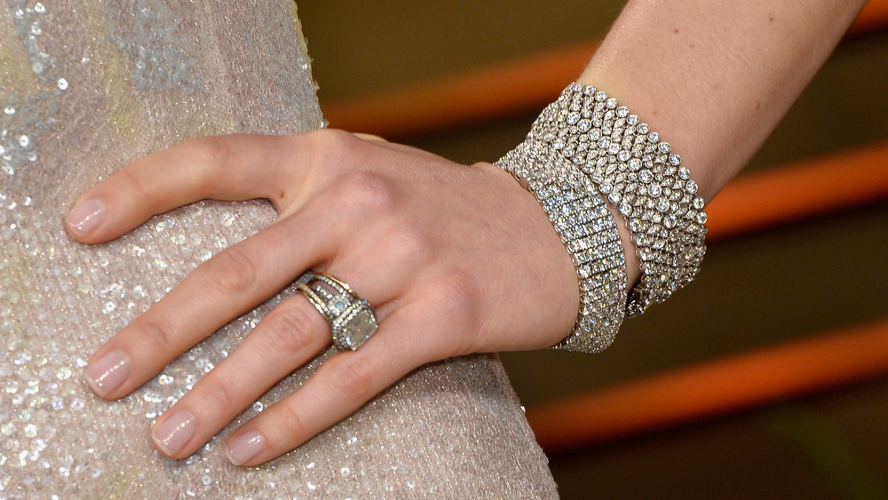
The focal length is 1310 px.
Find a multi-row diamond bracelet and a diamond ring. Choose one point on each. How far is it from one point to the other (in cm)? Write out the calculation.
Multi-row diamond bracelet: pixel (625, 181), depth ≈ 44.1 cm
Diamond ring: pixel (340, 310), depth ≈ 37.5 cm
Difference across the image ≈ 10.0 cm
Depth difference = 44.1 - 37.5 = 6.6 cm
Straight-line distance = √(difference across the image² + depth difference²) = √(10.0² + 6.6²) = 12.0 cm
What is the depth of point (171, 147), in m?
0.37
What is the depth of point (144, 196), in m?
0.36
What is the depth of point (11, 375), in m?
0.34
